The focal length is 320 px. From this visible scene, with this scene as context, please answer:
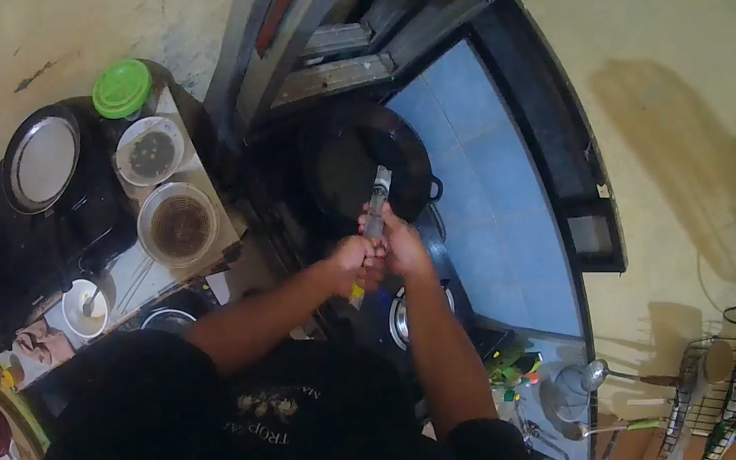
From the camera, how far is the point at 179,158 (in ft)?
1.802

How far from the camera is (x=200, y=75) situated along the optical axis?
712 mm

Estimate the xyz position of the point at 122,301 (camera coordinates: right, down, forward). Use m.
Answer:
(-0.512, 0.150, 0.503)

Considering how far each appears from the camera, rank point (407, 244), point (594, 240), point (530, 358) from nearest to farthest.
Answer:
point (407, 244)
point (594, 240)
point (530, 358)

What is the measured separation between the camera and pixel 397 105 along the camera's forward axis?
0.794 m

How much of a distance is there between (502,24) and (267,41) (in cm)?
45.3

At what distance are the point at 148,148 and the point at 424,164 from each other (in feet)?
2.058

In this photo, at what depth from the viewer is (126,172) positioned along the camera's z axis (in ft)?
1.622

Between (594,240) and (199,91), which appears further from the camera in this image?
(199,91)

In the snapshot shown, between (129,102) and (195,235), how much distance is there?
1.029ft

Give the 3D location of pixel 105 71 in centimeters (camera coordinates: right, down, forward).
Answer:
(-50.8, -32.1, 39.8)

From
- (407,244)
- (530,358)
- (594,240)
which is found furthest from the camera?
(530,358)

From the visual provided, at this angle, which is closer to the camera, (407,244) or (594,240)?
(407,244)

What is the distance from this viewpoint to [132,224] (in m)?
0.511

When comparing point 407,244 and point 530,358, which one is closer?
point 407,244

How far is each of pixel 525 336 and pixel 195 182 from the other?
95.8cm

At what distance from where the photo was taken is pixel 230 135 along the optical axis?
0.786m

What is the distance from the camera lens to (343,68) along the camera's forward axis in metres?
0.681

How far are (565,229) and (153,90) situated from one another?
37.85 inches

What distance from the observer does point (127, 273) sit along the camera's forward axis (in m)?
0.516

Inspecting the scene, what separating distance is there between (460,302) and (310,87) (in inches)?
30.24

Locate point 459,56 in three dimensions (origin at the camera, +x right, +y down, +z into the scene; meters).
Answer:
(0.198, -0.365, 0.574)

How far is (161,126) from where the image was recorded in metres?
0.529
